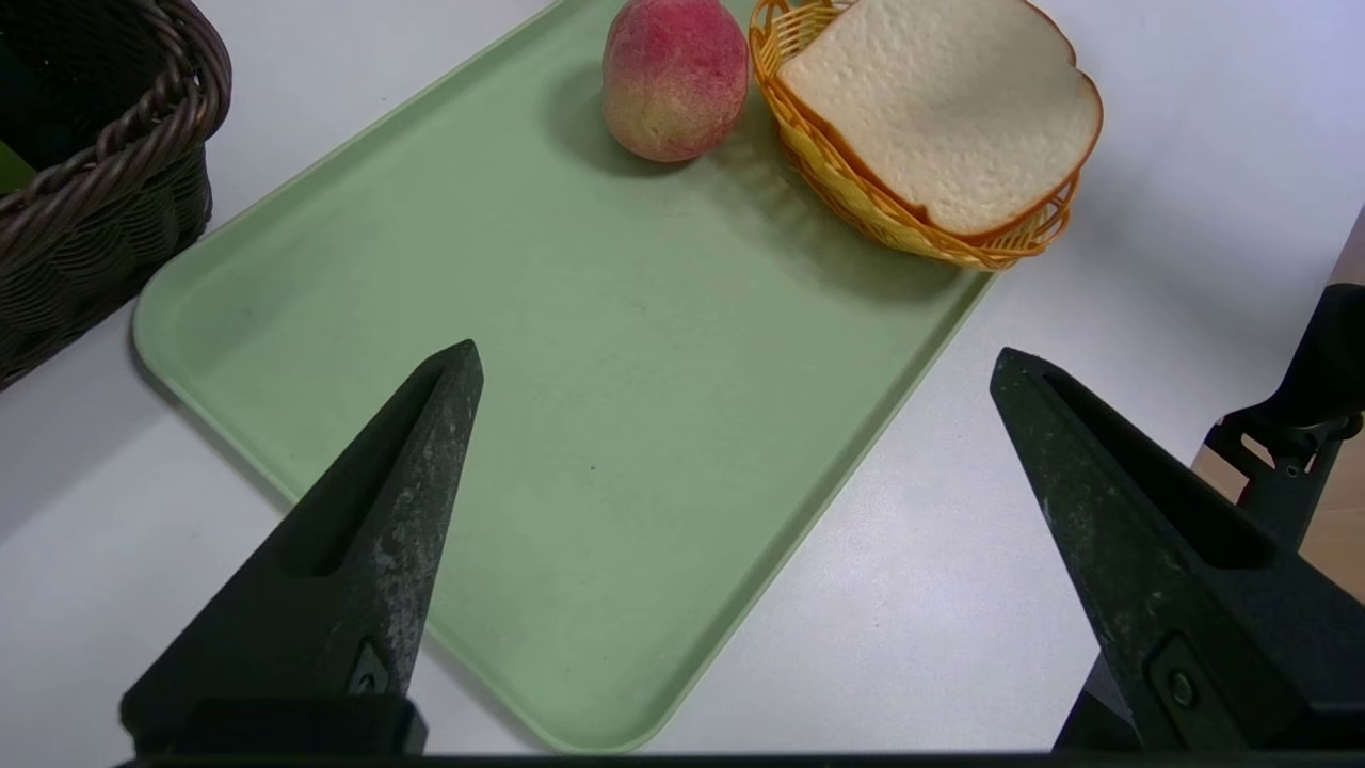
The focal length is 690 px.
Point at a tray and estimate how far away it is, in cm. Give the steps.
Position in the image: (708, 337)
Endpoints: (326, 158), (802, 537)
Span in pixels = √((802 - 326)² + (537 - 158)²) = 608 px
Physical span ≈ 27.2 cm
Depth = focal length × physical span / span in pixels = 690 × 27.2 / 608 = 30.9 cm
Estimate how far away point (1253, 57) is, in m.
0.479
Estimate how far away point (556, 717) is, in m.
0.258
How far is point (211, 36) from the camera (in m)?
0.214
